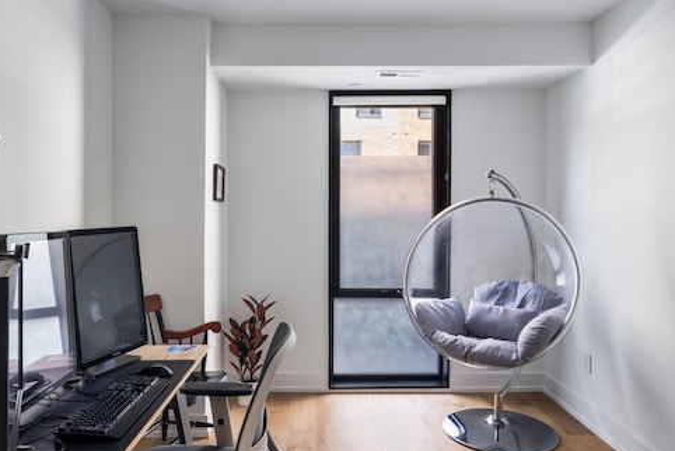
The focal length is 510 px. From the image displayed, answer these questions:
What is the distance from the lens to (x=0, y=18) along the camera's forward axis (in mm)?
1924

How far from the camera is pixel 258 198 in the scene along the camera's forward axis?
3.71 meters

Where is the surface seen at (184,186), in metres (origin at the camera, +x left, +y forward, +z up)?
(0.91, 2.98, 0.23)

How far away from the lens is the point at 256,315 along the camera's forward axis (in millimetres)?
3498

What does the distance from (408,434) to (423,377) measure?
0.91 meters

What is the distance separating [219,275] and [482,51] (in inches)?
88.4

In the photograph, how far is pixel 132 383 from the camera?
1670 mm

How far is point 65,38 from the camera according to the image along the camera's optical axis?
2.45m

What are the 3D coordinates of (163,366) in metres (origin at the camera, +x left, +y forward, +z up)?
(0.66, 1.88, -0.53)

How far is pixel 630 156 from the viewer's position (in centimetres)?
278

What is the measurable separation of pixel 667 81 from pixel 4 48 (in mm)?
2927

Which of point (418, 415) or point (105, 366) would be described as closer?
point (105, 366)

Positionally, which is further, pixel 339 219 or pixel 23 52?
pixel 339 219

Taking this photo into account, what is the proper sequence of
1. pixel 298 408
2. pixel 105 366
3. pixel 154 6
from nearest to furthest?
pixel 105 366 → pixel 154 6 → pixel 298 408

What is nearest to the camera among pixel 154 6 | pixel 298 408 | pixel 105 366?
pixel 105 366

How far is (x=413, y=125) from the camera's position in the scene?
3.85m

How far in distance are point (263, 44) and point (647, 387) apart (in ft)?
9.38

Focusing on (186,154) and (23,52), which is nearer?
(23,52)

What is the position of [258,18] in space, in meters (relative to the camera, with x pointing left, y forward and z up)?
(0.48, 3.07, 1.24)

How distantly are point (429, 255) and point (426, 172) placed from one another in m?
0.87

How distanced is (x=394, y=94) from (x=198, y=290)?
2.00m

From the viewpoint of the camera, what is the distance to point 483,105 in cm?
378

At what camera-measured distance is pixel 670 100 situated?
248cm
